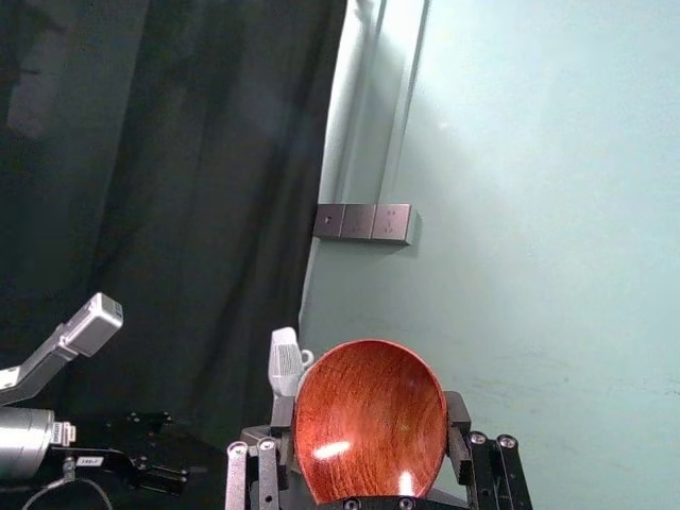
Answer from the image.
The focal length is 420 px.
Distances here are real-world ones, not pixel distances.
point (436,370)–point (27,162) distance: 33.0 inches
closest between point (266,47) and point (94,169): point (94,169)
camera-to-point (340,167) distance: 43.3 inches
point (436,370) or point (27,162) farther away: point (436,370)
